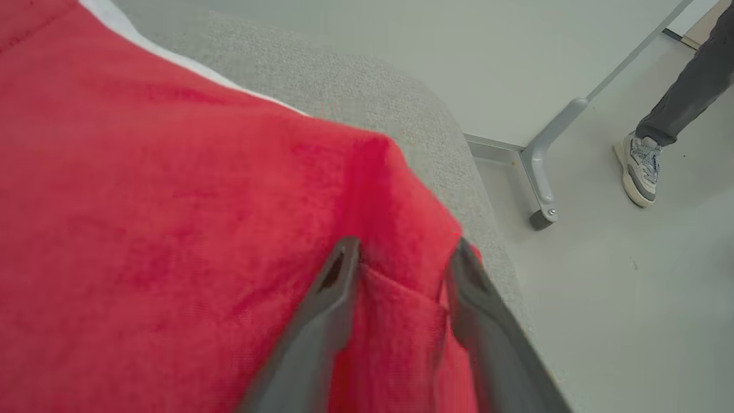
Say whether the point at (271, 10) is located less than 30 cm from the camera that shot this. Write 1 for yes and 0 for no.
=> 0
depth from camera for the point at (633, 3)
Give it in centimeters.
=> 49.2
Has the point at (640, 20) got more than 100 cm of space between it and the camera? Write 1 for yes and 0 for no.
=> 0
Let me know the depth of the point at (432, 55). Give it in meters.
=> 0.561
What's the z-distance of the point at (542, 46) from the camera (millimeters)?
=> 551
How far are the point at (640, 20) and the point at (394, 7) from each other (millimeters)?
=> 388
